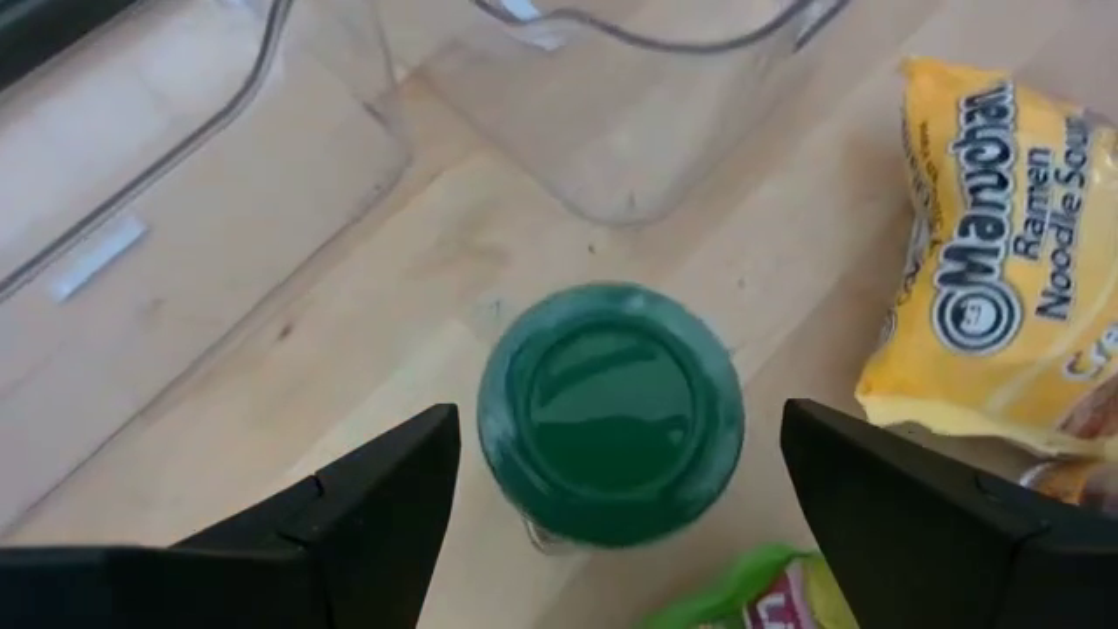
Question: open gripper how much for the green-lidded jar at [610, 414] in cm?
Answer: approx. 4.5 centimeters

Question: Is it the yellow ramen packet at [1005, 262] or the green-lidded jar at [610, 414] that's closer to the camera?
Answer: the green-lidded jar

